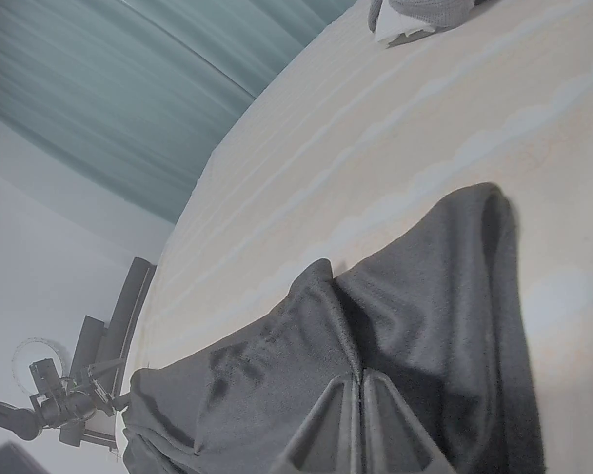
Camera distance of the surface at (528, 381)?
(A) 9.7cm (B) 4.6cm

(B) 4.6cm

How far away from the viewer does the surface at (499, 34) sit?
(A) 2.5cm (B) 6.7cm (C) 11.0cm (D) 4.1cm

(C) 11.0cm

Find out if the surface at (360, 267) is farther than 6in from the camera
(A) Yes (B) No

(B) No

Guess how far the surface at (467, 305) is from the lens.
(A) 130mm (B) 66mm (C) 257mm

(B) 66mm

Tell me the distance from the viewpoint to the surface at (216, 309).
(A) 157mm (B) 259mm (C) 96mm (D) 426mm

(B) 259mm

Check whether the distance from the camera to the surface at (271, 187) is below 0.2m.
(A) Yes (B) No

(B) No

